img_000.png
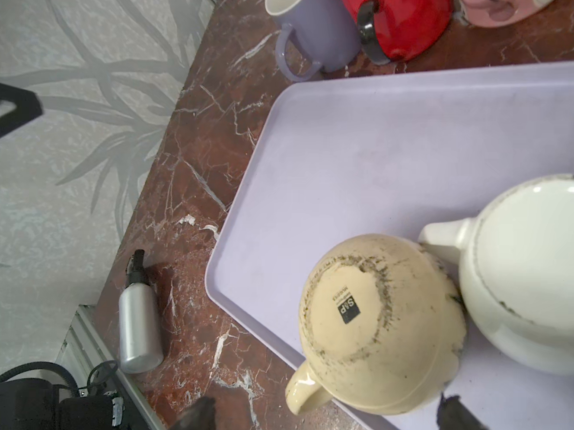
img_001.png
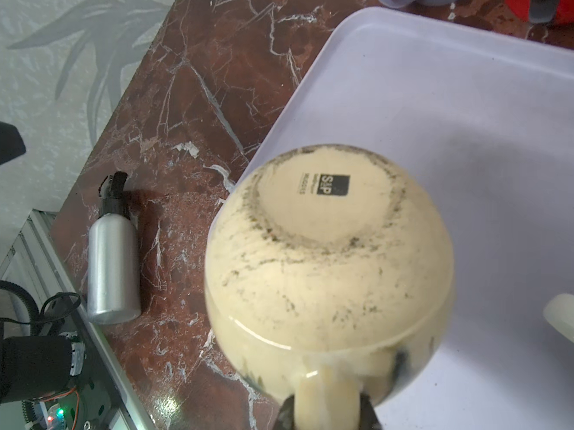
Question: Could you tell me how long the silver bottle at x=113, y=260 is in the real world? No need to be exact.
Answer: Best guess, 7 inches.

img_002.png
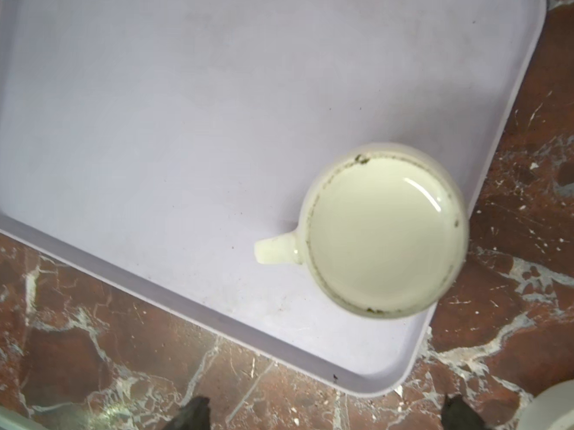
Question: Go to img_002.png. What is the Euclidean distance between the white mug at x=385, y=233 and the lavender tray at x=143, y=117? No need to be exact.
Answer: The distance is about 9 inches.

